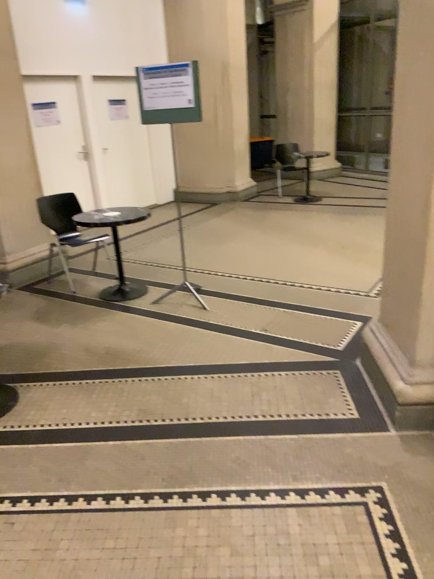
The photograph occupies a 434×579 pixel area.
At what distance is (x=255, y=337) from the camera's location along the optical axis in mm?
3346

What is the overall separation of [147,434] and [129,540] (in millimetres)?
638

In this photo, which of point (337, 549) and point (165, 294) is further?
point (165, 294)

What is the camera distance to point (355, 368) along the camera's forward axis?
2840mm

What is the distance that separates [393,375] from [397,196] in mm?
901

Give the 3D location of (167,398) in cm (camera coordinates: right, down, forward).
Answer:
(-28, 65, 272)

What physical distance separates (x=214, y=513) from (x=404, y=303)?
1361mm

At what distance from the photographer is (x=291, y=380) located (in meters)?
2.81

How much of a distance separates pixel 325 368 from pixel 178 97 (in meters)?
2.17

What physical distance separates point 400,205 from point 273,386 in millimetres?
1199

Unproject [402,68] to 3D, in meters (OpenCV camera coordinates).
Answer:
(0.87, -1.00, 2.24)

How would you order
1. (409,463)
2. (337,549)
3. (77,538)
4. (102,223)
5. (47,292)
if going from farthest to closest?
1. (47,292)
2. (102,223)
3. (409,463)
4. (77,538)
5. (337,549)

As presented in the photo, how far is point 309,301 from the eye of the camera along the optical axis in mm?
3877

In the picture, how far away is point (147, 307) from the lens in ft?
12.9

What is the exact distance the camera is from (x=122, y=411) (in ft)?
8.60

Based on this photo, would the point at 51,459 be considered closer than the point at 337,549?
No

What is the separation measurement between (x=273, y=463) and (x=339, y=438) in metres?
0.36

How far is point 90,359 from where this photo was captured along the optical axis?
3188mm

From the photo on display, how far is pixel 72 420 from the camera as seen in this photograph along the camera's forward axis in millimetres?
2564

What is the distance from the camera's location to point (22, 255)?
15.5 ft

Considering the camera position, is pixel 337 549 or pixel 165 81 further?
pixel 165 81

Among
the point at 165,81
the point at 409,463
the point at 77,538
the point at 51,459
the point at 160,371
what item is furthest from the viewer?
the point at 165,81

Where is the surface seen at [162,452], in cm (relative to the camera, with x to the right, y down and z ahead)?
(-25, 80, 227)
